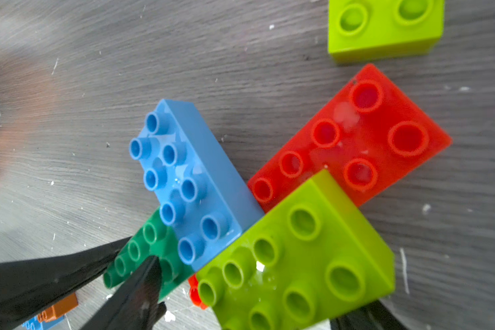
Give the distance from the end effector fingertips to the red brick near <353, 141>. Measure in mm. Answer: About 64 mm.
How far the fingers are from the loose lime brick near <384, 1>, in mm? Answer: About 104 mm.
